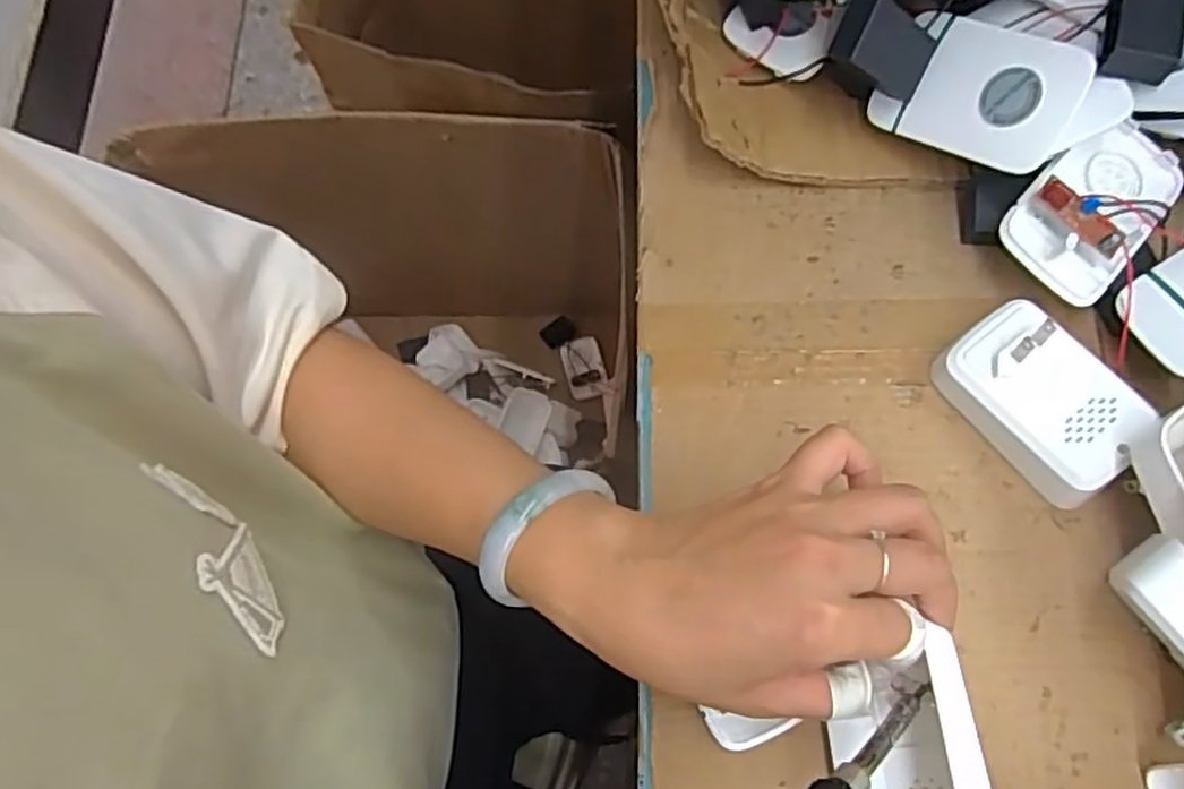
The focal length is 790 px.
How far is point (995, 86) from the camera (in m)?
0.365
